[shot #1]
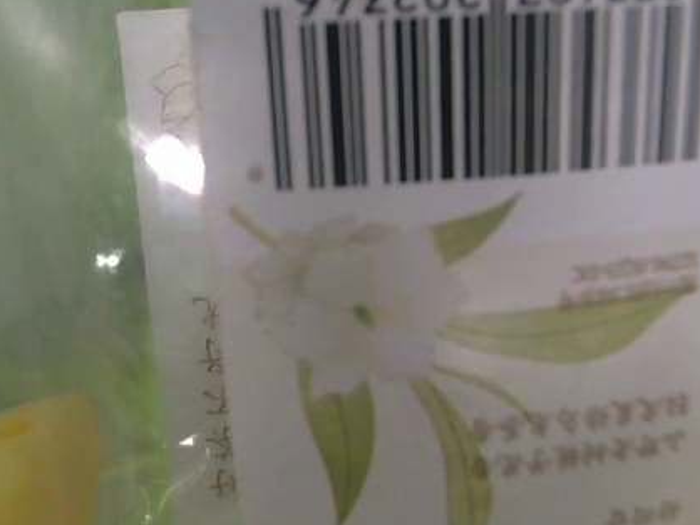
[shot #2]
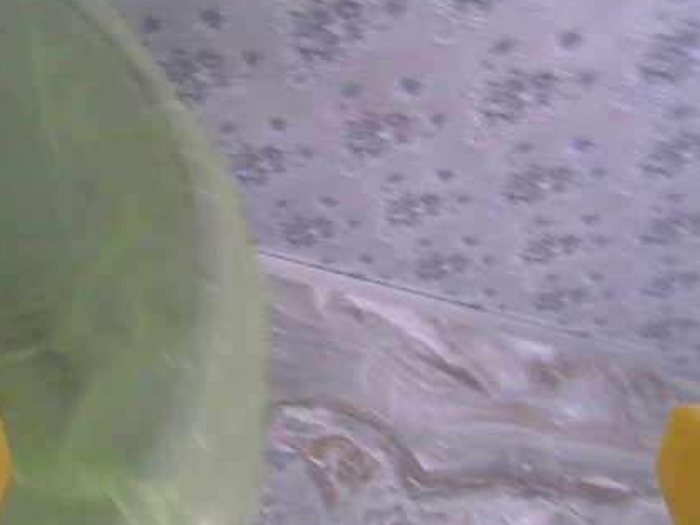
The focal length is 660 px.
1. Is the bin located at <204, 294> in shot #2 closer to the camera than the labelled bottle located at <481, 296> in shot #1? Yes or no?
no
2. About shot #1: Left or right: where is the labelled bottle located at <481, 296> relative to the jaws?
right
